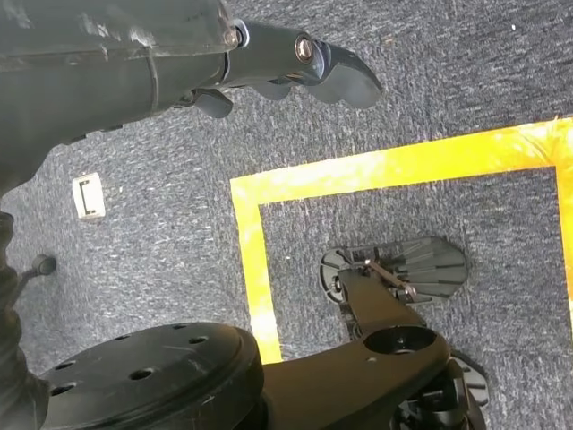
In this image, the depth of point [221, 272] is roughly 848mm.
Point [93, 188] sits 1035mm from the camera.
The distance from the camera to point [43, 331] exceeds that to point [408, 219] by 637mm.
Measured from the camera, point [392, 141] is 622mm away.
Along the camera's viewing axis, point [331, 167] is 682mm out.
